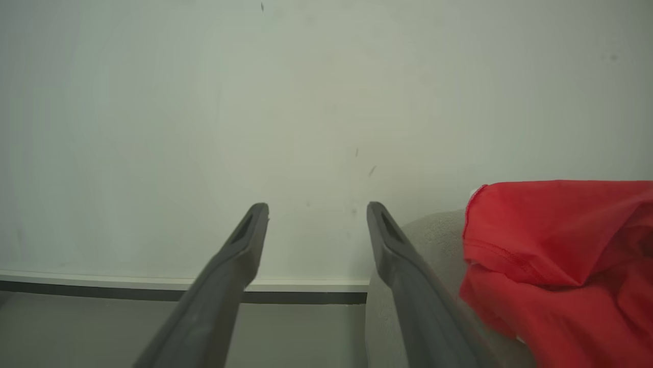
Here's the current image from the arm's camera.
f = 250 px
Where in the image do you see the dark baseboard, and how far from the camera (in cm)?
(102, 293), 57.2cm
